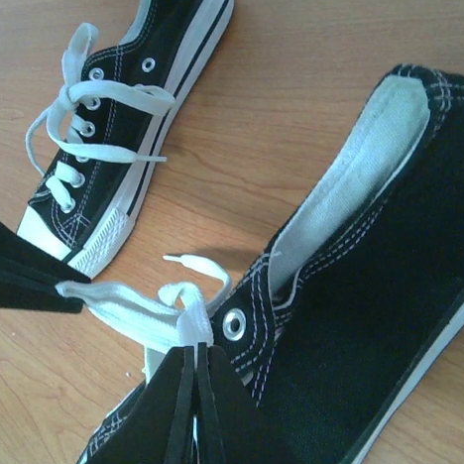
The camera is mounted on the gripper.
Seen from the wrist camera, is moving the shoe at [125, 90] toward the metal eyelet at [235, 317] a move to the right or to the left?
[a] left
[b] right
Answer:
b
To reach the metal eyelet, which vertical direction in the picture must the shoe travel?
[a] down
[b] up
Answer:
a
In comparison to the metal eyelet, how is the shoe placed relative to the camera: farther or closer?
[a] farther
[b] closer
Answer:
a
